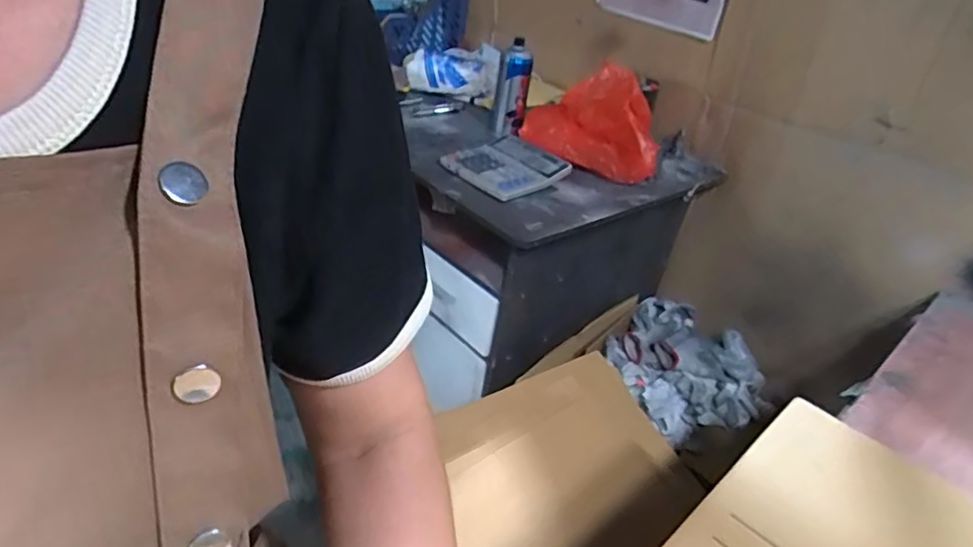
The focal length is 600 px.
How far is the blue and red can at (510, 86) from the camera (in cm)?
120.8
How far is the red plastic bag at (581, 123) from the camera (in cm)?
114.8
